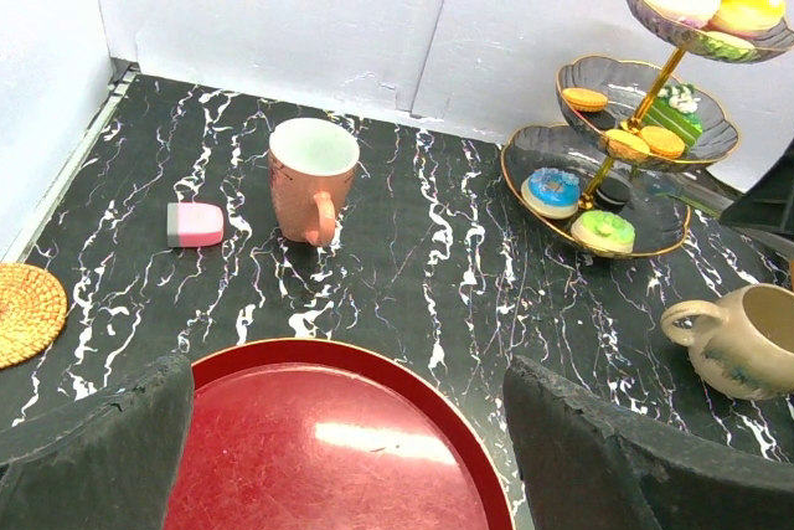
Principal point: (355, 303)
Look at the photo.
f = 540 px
Provide the 3D position vector of the pink pastry in the camera's frame, axes x right, y down, z forward, in cm.
(-15.2, -7.4, 51.1)

